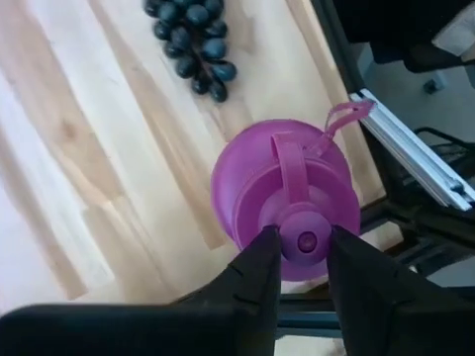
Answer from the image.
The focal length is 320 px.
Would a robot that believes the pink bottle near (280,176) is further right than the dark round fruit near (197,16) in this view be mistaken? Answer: no
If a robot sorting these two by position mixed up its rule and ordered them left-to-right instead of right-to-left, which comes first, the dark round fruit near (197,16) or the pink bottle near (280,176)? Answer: the dark round fruit
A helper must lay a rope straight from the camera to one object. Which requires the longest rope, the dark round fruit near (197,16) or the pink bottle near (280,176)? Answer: the dark round fruit
